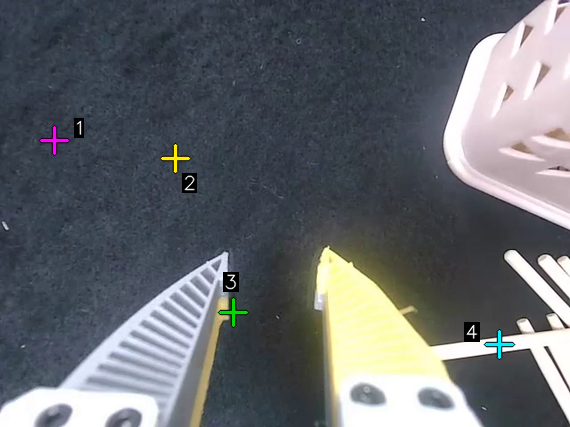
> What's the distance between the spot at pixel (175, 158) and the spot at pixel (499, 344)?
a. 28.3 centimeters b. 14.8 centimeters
b.
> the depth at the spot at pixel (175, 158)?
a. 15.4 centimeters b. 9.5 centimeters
a.
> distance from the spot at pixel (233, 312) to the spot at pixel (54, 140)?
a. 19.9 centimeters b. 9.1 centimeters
b.
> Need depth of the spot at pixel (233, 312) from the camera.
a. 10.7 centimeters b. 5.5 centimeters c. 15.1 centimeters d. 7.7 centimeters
c.
